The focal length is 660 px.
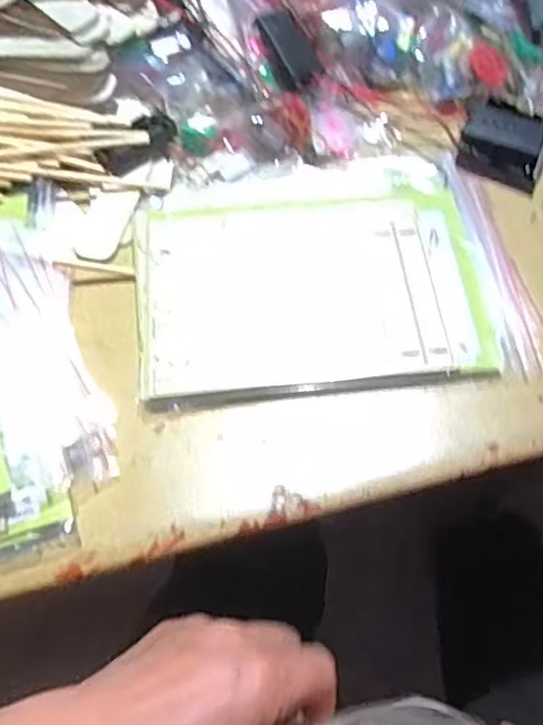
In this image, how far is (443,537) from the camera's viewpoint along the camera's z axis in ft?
3.280

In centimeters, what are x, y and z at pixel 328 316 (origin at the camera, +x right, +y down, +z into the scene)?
(3.6, -2.9, 41.1)

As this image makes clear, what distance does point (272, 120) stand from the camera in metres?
0.458

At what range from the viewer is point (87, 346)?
0.404m

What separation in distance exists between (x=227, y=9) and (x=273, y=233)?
18.8 centimetres

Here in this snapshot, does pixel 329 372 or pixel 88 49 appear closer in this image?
pixel 329 372

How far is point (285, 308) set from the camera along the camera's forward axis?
0.414 m

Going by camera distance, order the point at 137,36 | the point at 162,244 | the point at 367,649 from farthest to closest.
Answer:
1. the point at 367,649
2. the point at 137,36
3. the point at 162,244

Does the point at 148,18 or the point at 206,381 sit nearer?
the point at 206,381

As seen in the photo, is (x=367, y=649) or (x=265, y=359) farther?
(x=367, y=649)

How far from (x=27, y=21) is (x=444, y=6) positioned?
322mm

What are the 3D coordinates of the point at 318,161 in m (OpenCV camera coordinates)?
(0.035, -0.148, 0.473)

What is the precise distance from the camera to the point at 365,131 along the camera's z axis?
0.478 meters

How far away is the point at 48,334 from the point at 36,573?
0.425 ft

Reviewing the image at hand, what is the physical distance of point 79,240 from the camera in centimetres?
43.9

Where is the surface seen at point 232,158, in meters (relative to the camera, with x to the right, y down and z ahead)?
(-0.028, -0.148, 0.469)

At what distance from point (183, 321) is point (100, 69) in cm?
20.8

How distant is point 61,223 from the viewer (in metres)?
0.441

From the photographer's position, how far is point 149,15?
483mm

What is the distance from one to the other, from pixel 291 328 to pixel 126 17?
10.76 inches

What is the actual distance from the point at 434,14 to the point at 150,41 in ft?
0.726

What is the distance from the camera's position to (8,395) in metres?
0.355

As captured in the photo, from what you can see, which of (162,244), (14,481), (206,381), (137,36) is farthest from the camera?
(137,36)
